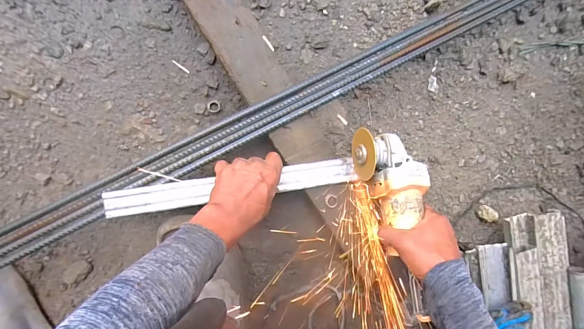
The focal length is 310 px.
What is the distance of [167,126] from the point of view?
1.670 feet

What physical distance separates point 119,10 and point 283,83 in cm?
28.0

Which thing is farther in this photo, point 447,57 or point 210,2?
point 447,57

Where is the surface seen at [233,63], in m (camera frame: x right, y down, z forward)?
(-0.084, -0.147, 0.453)

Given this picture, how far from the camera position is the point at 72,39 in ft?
1.565

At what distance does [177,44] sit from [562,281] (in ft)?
2.514

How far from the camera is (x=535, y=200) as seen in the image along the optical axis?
23.68 inches

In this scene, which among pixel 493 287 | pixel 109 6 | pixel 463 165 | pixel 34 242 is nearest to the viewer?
pixel 34 242

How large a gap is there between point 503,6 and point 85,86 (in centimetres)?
68.7

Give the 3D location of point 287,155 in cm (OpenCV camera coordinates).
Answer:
(-0.6, -1.4, 47.8)

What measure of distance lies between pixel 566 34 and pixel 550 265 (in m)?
0.432

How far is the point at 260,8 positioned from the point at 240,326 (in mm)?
515

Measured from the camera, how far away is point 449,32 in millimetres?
496

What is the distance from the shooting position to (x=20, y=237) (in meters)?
0.410

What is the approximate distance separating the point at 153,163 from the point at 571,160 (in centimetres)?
75.5

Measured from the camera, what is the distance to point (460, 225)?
594mm

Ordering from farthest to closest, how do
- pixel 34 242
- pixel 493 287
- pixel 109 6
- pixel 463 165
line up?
pixel 463 165 → pixel 493 287 → pixel 109 6 → pixel 34 242

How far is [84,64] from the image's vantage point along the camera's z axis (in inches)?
19.10

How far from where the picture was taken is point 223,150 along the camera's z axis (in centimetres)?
45.0

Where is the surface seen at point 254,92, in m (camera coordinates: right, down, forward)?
(-0.056, -0.107, 0.462)

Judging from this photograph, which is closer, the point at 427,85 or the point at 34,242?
the point at 34,242

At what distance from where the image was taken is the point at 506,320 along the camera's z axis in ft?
1.614

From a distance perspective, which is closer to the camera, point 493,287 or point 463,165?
point 493,287
